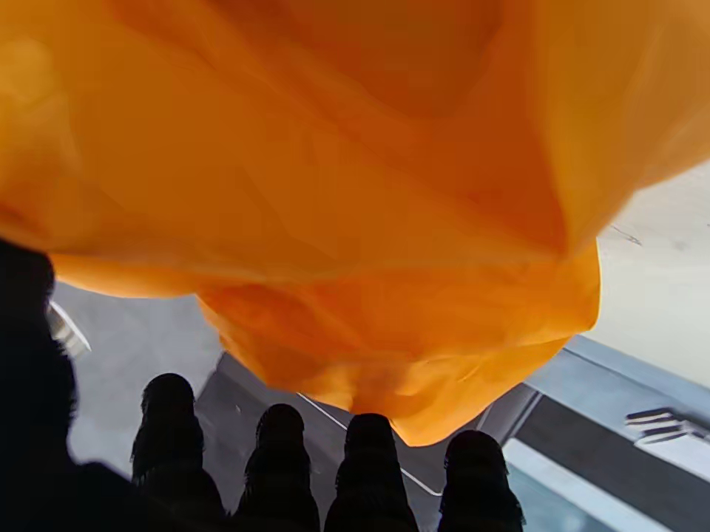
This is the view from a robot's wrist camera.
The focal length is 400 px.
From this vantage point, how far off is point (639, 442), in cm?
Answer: Roughly 44.9 centimetres.
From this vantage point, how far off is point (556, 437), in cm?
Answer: Roughly 47.0 centimetres.
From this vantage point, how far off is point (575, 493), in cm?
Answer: Roughly 45.0 centimetres.
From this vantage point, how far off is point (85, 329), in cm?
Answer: Roughly 70.1 centimetres.
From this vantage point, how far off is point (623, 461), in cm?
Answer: Roughly 44.9 centimetres.
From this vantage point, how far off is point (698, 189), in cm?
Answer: Roughly 21.6 centimetres.
